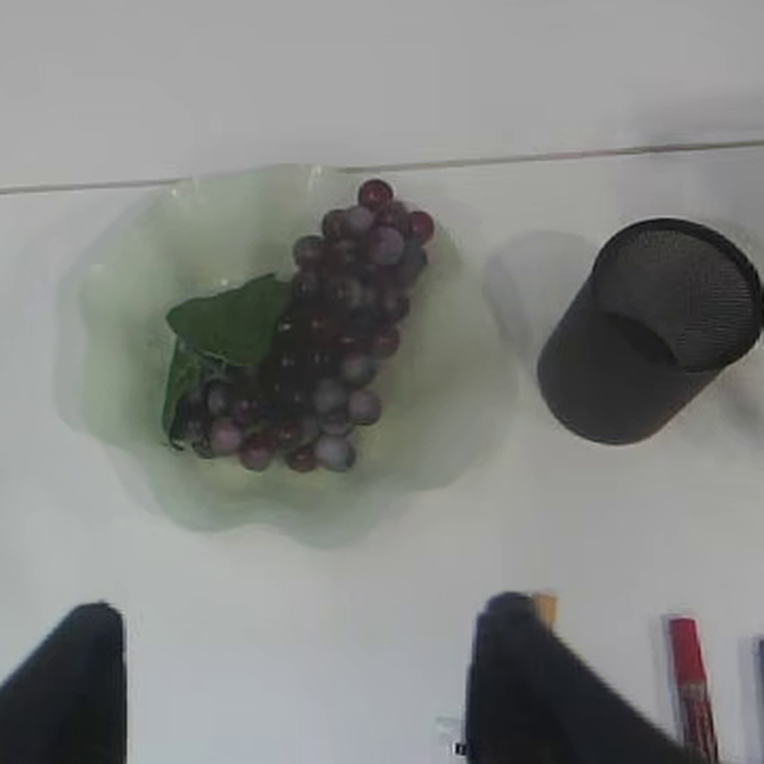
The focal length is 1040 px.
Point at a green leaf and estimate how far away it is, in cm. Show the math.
Location: (227, 326)
Edge pixels: (186, 344), (282, 312)
Apparent size = sqrt((282 - 186)**2 + (344 - 312)**2) = 101 px
Actual size ~ 5.2 cm
Depth = focal length * actual size / apparent size = 1040 * 5.2 / 101 = 53.5 cm
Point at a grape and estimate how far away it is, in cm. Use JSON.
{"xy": [335, 453], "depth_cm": 53.6}
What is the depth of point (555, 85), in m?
0.676
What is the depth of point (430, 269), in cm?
56.1
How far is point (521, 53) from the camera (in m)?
0.685
